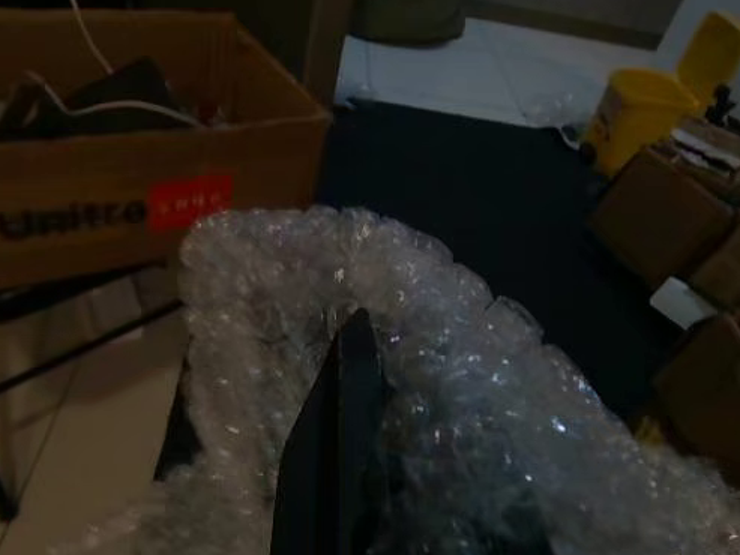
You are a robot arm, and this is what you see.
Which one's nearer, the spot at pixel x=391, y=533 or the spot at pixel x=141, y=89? spot at pixel x=391, y=533
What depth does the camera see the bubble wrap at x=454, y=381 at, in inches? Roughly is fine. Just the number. 4
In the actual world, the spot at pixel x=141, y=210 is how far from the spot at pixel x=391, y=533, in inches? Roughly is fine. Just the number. 24
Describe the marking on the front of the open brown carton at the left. Dark lettering beside a red rectangle.
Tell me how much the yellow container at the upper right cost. Can't tell from the photo.
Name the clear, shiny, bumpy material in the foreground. Bubble wrap.
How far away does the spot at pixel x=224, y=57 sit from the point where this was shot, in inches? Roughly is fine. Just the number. 34
